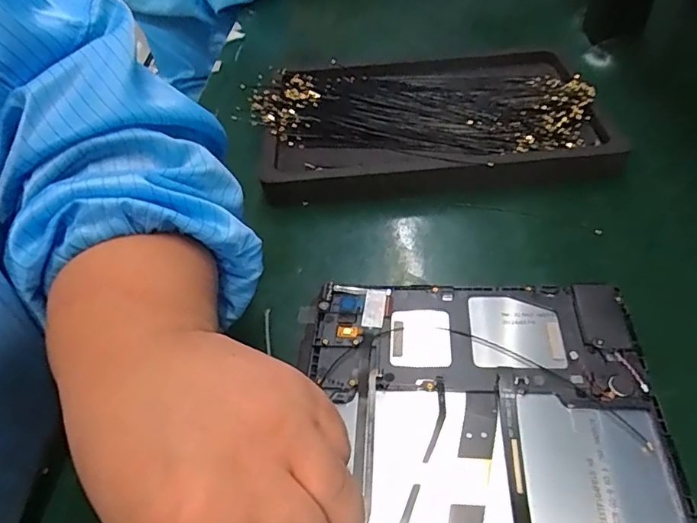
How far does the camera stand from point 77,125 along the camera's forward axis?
21.2 cm

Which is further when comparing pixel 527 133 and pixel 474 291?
pixel 527 133

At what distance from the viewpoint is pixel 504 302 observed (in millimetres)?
256

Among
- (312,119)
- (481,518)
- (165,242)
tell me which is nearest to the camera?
(481,518)

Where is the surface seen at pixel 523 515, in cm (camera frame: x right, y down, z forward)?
(6.4, 9.3, 19.0)

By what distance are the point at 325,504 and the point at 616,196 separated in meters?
0.270

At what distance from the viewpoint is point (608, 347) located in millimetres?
229

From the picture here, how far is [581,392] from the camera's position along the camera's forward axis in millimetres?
217

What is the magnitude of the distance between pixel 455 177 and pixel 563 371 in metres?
0.155

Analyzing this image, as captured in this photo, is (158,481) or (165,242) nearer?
(158,481)

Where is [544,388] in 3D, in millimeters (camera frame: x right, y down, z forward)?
(84, 55, 222)

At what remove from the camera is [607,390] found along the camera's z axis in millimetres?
216

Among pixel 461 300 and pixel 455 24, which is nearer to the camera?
pixel 461 300

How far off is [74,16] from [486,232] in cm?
25.1

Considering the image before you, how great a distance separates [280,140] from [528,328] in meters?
0.231

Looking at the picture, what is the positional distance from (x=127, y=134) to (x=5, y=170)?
0.048 meters

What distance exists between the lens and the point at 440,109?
1.263ft

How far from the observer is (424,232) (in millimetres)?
346

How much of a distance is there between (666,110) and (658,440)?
0.899 ft

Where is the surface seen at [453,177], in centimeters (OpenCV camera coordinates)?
(6.9, -5.5, 34.0)

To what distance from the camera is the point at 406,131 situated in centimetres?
37.4

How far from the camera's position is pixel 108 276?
200 mm

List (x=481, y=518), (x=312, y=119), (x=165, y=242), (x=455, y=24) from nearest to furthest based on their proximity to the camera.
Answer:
(x=481, y=518), (x=165, y=242), (x=312, y=119), (x=455, y=24)
